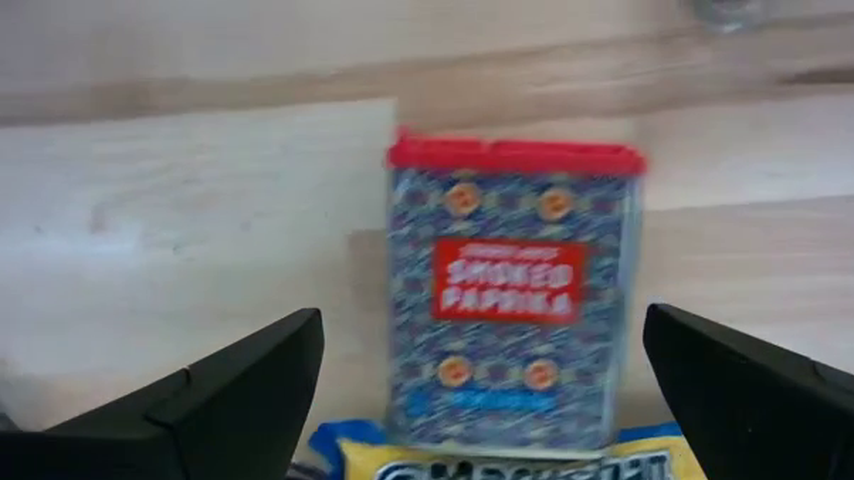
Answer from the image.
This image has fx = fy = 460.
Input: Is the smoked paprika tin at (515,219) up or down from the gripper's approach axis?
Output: up
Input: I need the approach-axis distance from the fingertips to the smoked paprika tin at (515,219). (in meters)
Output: approx. 0.007 m
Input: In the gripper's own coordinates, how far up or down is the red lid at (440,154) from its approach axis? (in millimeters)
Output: 40 mm up
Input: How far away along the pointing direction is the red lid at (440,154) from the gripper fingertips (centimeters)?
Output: approx. 1.2 cm
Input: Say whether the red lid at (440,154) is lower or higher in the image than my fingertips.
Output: higher
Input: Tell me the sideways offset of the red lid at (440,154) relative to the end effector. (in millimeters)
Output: 13 mm left
